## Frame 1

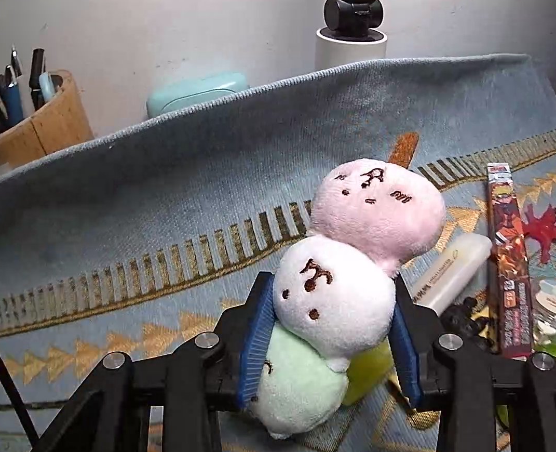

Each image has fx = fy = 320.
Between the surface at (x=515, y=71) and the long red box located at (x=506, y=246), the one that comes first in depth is the long red box located at (x=506, y=246).
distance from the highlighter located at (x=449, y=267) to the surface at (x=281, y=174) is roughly 11.8 cm
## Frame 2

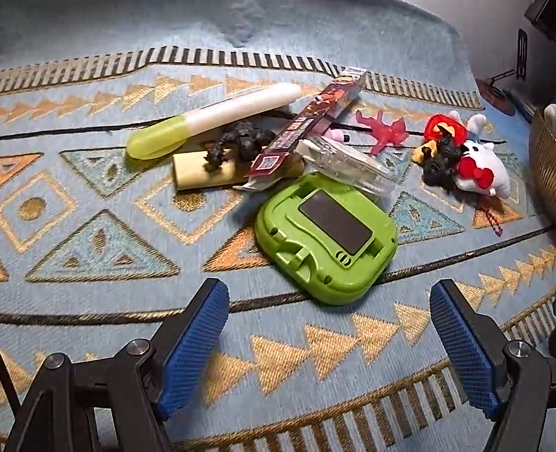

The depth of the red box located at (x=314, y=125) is 17.9 cm.
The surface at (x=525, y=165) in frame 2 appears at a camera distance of 30.7 cm.
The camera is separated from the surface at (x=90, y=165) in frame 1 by 14.5 cm.
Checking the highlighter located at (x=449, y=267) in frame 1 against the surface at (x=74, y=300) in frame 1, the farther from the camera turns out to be the surface at (x=74, y=300) in frame 1.
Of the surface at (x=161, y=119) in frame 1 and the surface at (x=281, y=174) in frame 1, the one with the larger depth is the surface at (x=281, y=174) in frame 1.
